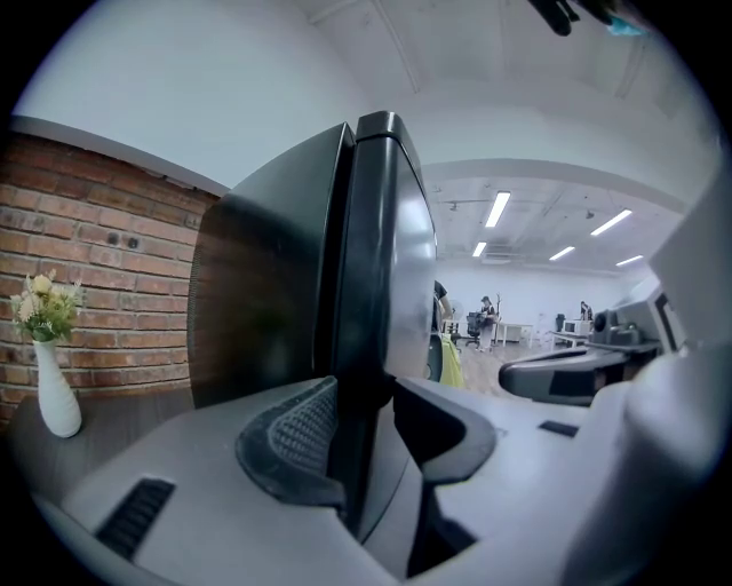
Give me the direct distance from the door at (383, 264) to point (261, 380). Use m. Roughly is fine. about 0.12 m
So how far is point (293, 254) from point (307, 356), in m? Roughly is fine. about 0.07 m
Which is closest to the camera between the door at (383, 264) and point (426, 177)? the door at (383, 264)
How much distance separates the camera from point (295, 345), in m? Roughly is fine. about 0.10 m
